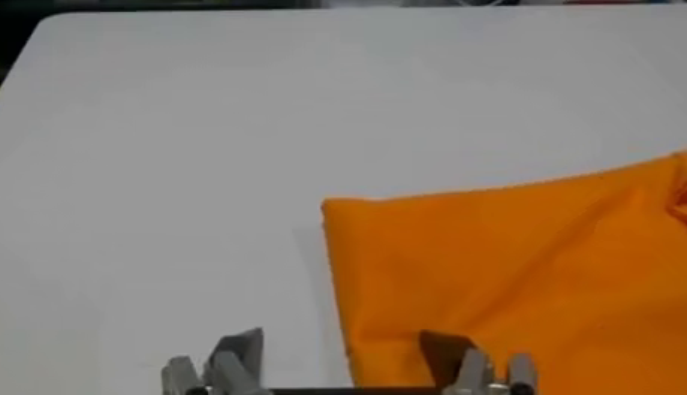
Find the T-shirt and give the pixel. 585,289
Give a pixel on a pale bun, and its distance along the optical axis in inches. not in frame
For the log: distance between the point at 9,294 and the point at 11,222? 2.3 in
